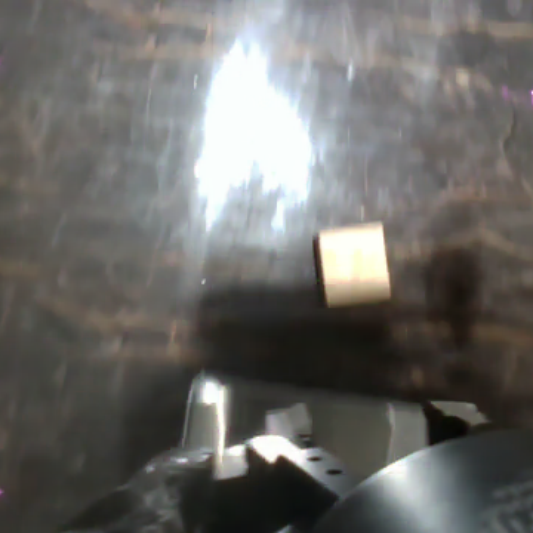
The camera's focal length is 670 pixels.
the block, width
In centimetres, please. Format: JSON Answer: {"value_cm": 3.3}
